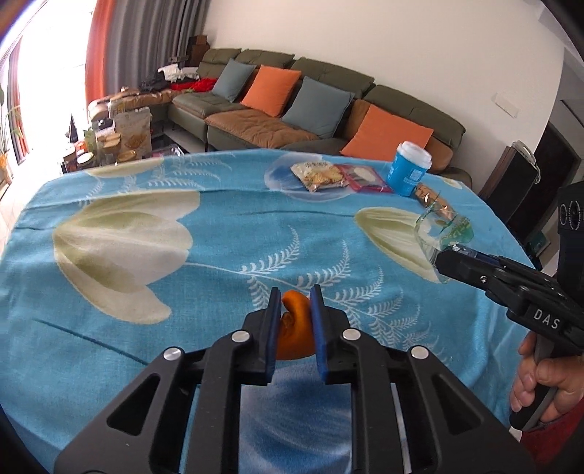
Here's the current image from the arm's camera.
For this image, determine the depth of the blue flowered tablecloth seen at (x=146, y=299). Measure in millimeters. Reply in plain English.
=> The camera is separated from the blue flowered tablecloth seen at (x=146, y=299) by 126 millimetres.
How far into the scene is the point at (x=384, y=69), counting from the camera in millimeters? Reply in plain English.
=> The point at (x=384, y=69) sits 1261 millimetres from the camera.
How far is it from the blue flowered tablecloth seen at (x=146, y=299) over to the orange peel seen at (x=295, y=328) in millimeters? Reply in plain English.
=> distance from the blue flowered tablecloth seen at (x=146, y=299) to the orange peel seen at (x=295, y=328) is roughly 103 millimetres
